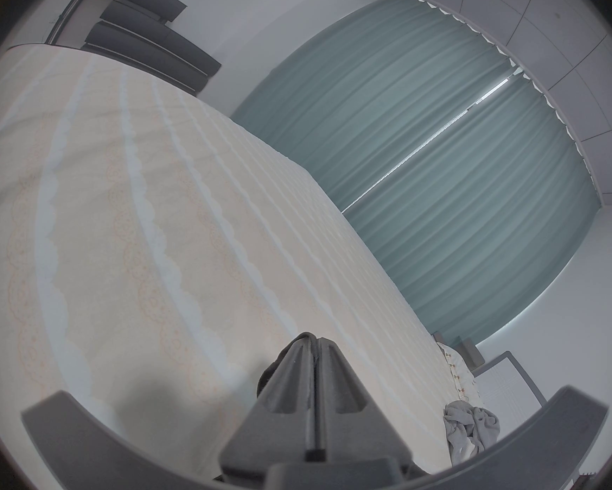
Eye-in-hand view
point-to-point distance the surface at (345, 276)–the surface at (392, 300) ... 40 cm
greater camera distance (the surface at (396, 319), the surface at (473, 227)) ... The surface at (473, 227)
measured depth of the surface at (174, 301) ... 10 cm
